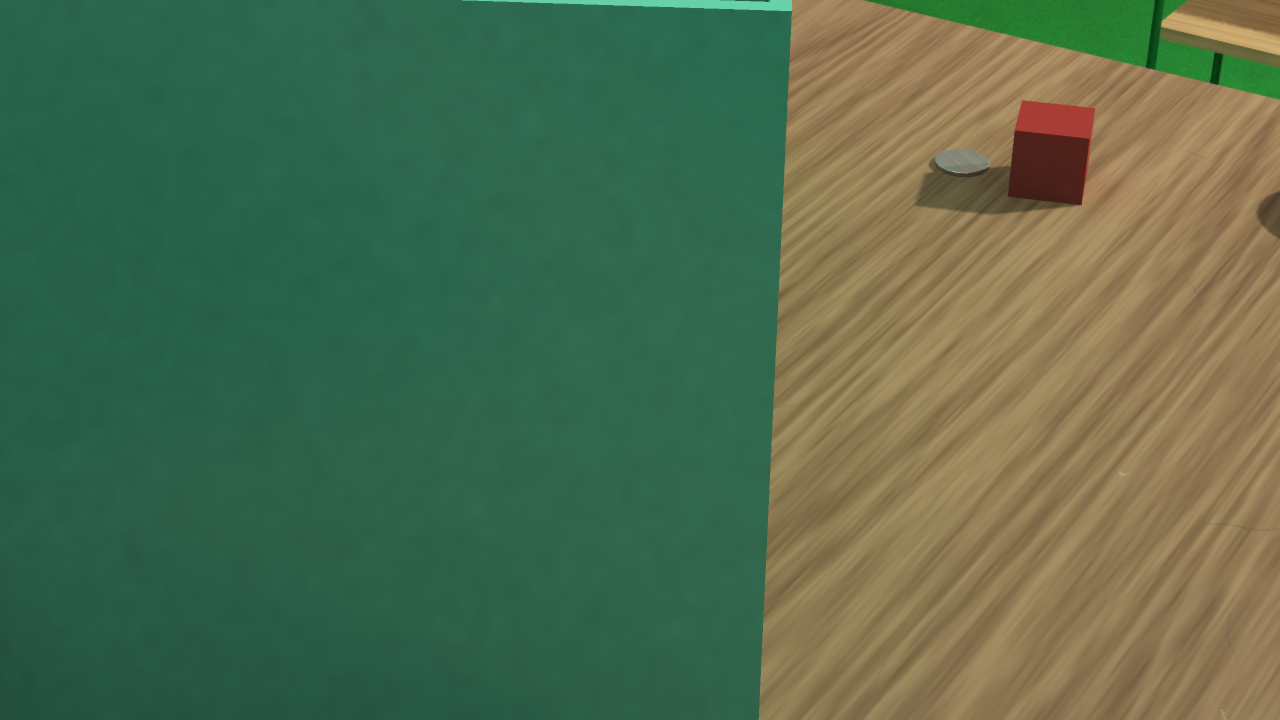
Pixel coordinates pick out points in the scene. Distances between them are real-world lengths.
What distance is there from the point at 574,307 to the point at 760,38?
0.079 meters

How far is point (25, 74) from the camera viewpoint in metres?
0.504

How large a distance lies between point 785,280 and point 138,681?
1.069 ft

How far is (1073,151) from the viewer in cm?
88.0

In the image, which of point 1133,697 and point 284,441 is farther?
point 1133,697

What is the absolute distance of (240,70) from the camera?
0.500 metres

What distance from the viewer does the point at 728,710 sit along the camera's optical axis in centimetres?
58.5

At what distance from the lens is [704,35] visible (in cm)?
48.9

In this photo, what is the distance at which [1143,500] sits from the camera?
717 millimetres

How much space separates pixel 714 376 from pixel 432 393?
67mm

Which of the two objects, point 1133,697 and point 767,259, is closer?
point 767,259

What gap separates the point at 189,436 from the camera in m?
0.551

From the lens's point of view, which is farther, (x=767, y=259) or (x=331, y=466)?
(x=331, y=466)

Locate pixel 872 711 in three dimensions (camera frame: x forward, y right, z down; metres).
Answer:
(0.628, 0.064, 0.097)

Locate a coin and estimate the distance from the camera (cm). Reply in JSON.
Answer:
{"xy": [962, 163], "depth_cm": 91.7}

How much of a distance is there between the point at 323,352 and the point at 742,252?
10.2 cm

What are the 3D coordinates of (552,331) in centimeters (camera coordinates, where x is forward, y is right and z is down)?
(53.0, -2.0, -0.7)

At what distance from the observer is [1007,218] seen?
0.881 meters
